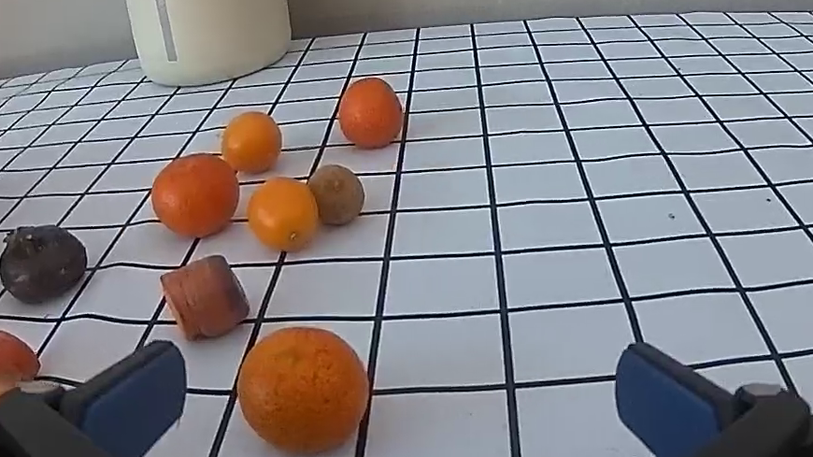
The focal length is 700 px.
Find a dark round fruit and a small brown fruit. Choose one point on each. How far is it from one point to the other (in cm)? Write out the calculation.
Dark round fruit: at (45, 260), depth ~ 27.6 cm
Small brown fruit: at (335, 188), depth ~ 31.0 cm
Difference in the image plane ~ 13.0 cm
Depth difference = 31.0 - 27.6 = 3.4 cm
Distance = sqrt(difference in the image plane**2 + depth difference**2) = sqrt(13.0**2 + 3.4**2) = 13.4 cm
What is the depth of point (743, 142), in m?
0.351
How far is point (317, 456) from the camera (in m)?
0.198
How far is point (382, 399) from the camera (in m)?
0.219
